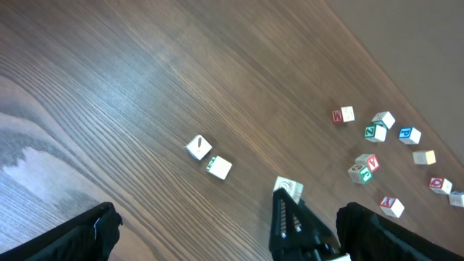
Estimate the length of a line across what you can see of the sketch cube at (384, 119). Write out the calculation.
Actual span ≈ 4.2 cm
Edges: (375, 116), (394, 122)
Apparent span = √((394 − 375)² + (122 − 116)²) = 20 px
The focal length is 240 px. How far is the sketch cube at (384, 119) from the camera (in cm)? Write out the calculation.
Depth = focal length × actual span / apparent span = 240 × 4.2 / 20 = 50.4 cm
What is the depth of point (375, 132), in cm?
50.8
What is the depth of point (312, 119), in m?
0.493
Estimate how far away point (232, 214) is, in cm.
42.0
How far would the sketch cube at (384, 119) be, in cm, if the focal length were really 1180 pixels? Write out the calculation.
Depth = focal length × actual span / apparent span = 1180 × 4.2 / 20 = 247.8 cm
